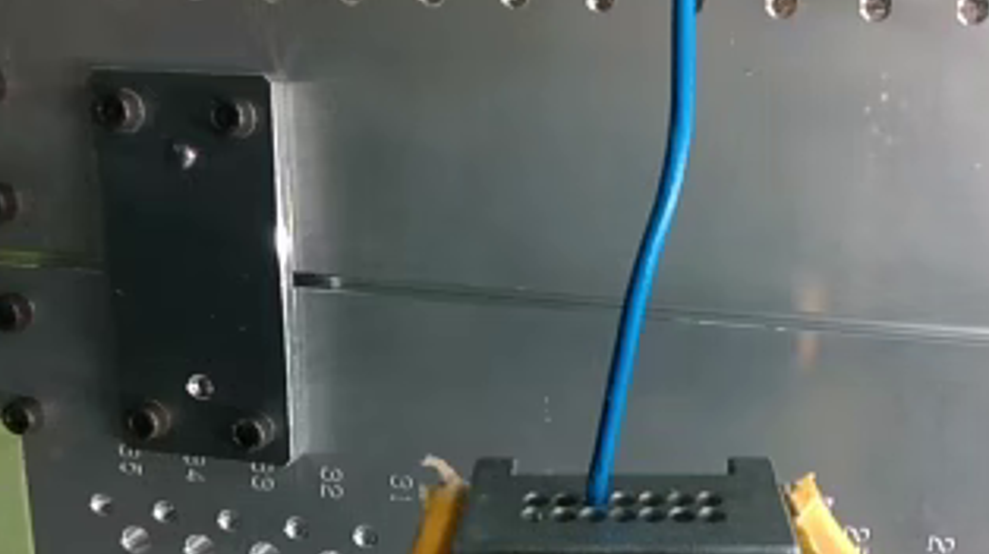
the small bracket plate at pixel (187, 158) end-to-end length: 10 centimeters
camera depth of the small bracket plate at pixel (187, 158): 24 centimeters
